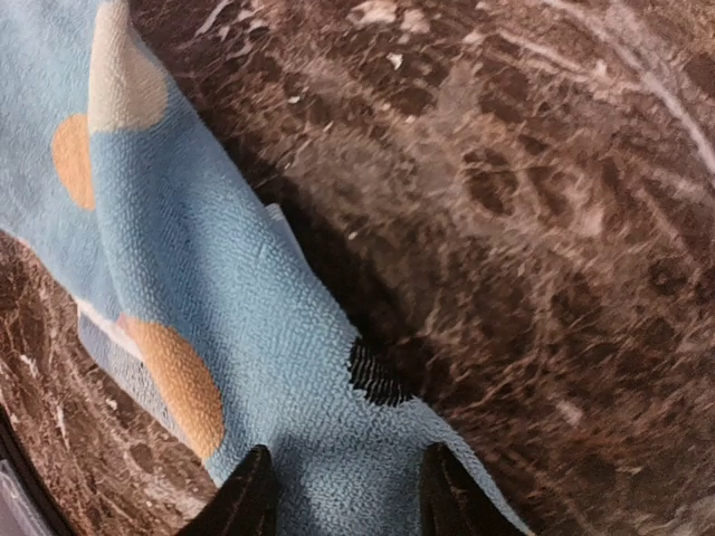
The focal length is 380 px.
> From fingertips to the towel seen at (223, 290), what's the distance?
56mm
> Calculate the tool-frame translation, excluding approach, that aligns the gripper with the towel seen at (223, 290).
left by 32mm / up by 41mm
